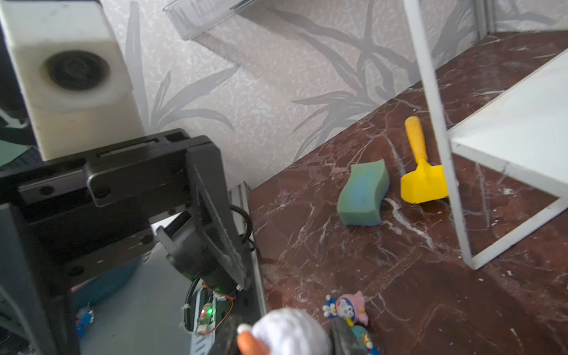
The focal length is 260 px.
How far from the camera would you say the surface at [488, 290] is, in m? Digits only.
0.266

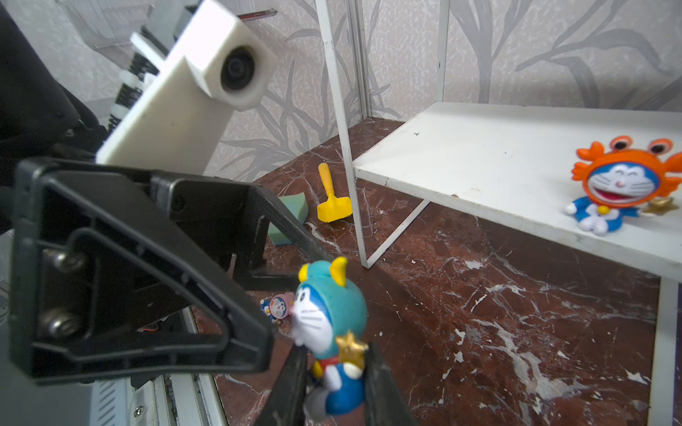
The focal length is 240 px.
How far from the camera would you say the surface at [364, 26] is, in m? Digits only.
0.744

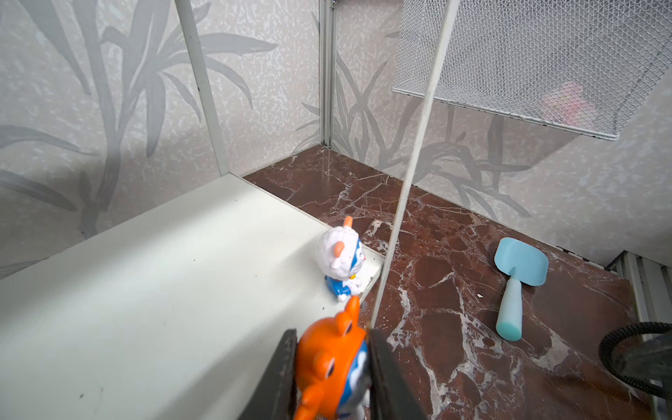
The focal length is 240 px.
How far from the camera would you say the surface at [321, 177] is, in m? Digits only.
0.588

